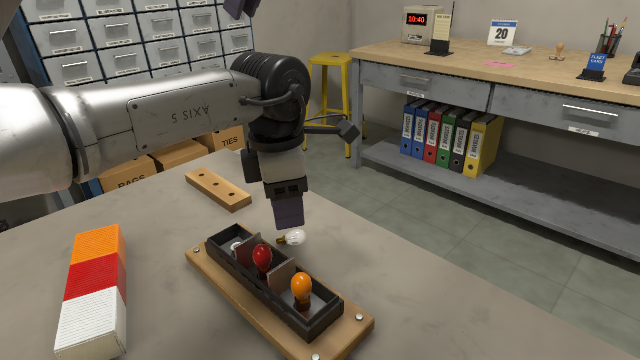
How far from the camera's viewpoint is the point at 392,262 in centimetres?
54.2

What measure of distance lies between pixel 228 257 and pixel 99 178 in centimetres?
151.6

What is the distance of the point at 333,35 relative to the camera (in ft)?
9.388

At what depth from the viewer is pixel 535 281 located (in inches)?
61.12

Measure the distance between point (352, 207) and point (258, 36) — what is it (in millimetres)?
1273

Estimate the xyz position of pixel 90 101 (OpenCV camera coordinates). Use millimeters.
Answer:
(-169, -58, 271)

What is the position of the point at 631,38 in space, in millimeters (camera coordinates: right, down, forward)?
(1523, -692, 1800)

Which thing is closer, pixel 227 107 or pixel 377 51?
pixel 227 107

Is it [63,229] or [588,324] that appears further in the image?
[588,324]

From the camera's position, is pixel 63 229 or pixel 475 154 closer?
pixel 63 229

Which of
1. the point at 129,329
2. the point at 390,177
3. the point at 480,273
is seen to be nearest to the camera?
the point at 129,329

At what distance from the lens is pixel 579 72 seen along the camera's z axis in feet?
5.037

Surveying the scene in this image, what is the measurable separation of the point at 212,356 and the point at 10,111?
1.041 feet

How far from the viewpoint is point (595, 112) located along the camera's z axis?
1357 millimetres

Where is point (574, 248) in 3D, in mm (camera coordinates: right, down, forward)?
(1189, 320, 1720)

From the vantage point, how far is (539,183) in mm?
1998

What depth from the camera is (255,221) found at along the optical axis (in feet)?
2.099

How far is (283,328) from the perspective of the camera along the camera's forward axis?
42.5 cm

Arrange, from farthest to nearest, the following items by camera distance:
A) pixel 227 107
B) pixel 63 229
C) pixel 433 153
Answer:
pixel 433 153, pixel 63 229, pixel 227 107

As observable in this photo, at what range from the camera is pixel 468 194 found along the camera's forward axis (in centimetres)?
194.8

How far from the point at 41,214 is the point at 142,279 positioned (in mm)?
1745

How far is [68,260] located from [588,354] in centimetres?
70.7
